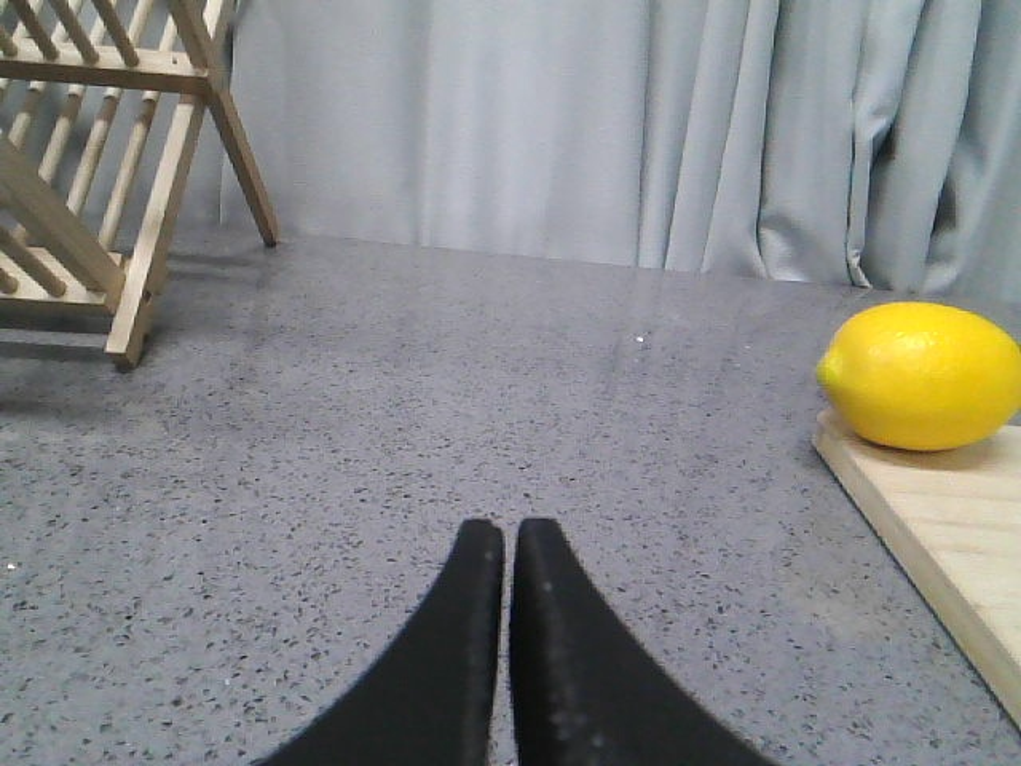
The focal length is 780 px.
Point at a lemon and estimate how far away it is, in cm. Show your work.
Position in the image: (919, 375)
Edges: (918, 302), (918, 449)
Apparent span = 449 - 302 = 147 px
Actual span ≈ 6.3 cm
Distance from the camera = focal length · actual span / apparent span = 780 · 6.3 / 147 = 33.4 cm
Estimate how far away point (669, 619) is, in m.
0.259
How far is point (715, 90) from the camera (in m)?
0.645
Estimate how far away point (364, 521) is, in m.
0.297
